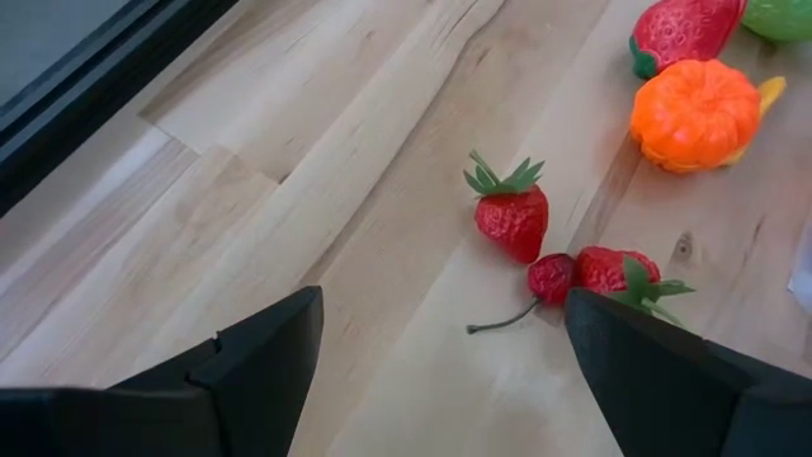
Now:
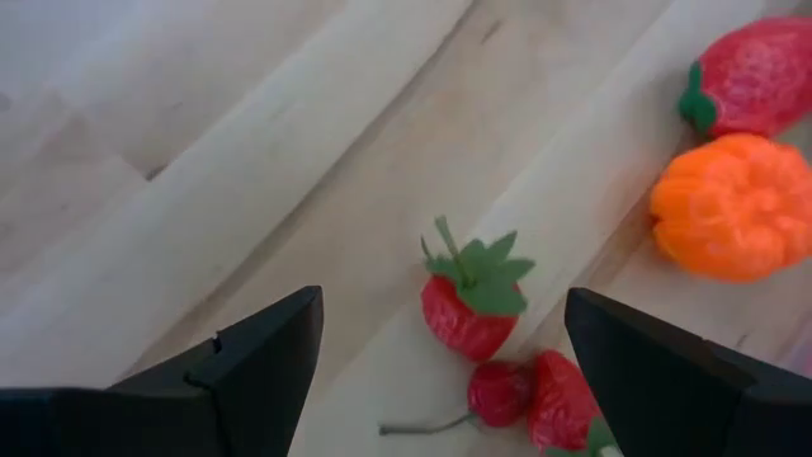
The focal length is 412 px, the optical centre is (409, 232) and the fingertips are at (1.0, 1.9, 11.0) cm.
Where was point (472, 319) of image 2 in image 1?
[511, 204]
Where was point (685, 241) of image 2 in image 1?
[661, 139]
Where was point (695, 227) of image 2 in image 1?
[663, 125]
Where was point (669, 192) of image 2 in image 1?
[638, 113]
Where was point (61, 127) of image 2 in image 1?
[225, 163]
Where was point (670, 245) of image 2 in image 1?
[654, 150]
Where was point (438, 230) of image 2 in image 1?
[473, 159]
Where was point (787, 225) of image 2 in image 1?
[728, 103]
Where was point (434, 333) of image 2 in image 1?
[489, 234]
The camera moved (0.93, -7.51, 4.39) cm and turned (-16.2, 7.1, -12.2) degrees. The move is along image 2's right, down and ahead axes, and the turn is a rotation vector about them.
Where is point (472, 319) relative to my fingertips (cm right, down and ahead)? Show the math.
Same point in image 1: (511, 204)
Lens distortion: small
With the camera's turn undone = (511, 204) rotated by (16.2, -7.1, 12.2) degrees = (479, 102)
Disparity in y = 102 - 319 = -217 px
Pixels from centre = 102 - 232 = -130 px
Depth = (focal length · move down - pixels from centre · move ahead) / disparity = (412 · (-7.51) - (-130) · 4.39) / (-217) = (-3094.12 - (-570.7)) / (-217) = -2523.42 / (-217) = 11.6 cm
Right of the camera = (x - centre x) · depth / focal length = (472 - 409) · 11.6 / 412 = 1.8 cm
Down from the camera = (y - centre y) · depth / focal length = (319 - 232) · 11.6 / 412 = 2.4 cm
Offset = (right, down, depth) - fingertips = (1.8, 2.4, 11.6) - (1.0, 1.9, 11.0) = (0.8, 0.5, 0.6) cm
Between the fingers? yes
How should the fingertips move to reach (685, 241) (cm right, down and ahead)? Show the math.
Same point in image 1: (661, 139)
Lens distortion: small
With the camera's turn undone = (661, 139) rotated by (16.2, -7.1, 12.2) degrees = (640, 71)
Disparity in y = 71 - 241 = -170 px
Pixels from centre = 71 - 232 = -161 px
Depth = (focal length · move down - pixels from centre · move ahead) / disparity = (412 · (-7.51) - (-161) · 4.39) / (-170) = (-3094.12 - (-706.79)) / (-170) = -2387.33 / (-170) = 14.0 cm
Right of the camera = (x - centre x) · depth / focal length = (685 - 409) · 14.0 / 412 = 9.4 cm
Down from the camera = (y - centre y) · depth / focal length = (241 - 232) · 14.0 / 412 = 0.3 cm
Offset = (right, down, depth) - fingertips = (9.4, 0.3, 14.0) - (1.0, 1.9, 11.0) = (8.4, -1.6, 3.0) cm
Between the fingers? no
